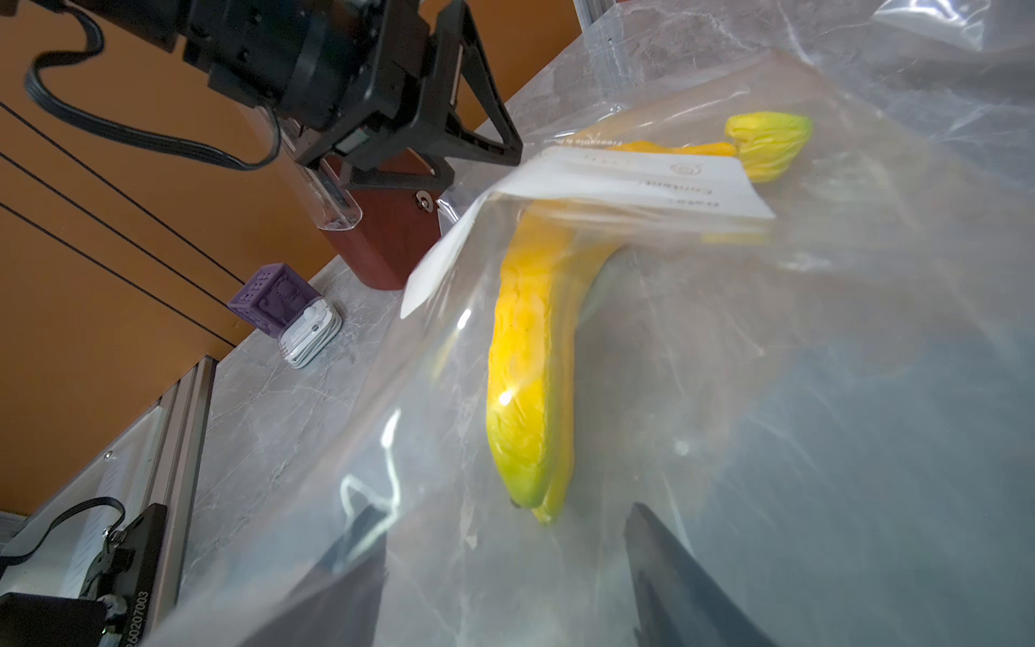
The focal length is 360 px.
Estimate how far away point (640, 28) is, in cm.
42.8
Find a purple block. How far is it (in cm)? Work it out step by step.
Location: (275, 295)
Endpoints: (250, 279), (294, 319)
Apparent size = sqrt((294 - 250)^2 + (319 - 279)^2) = 59 px
Actual size ≈ 6.1 cm
Distance from the camera = focal length * actual size / apparent size = 360 * 6.1 / 59 = 37.2 cm
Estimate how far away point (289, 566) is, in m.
0.215
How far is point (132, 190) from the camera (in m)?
0.385
